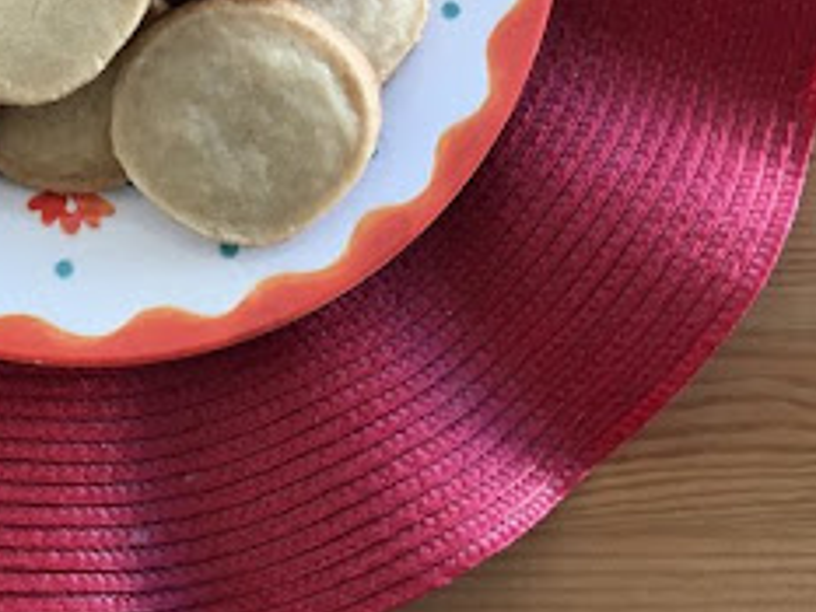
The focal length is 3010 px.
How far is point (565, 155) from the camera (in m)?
0.732
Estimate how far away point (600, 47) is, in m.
0.738
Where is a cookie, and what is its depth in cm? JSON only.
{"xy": [243, 117], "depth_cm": 69.4}
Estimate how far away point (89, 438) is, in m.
0.720
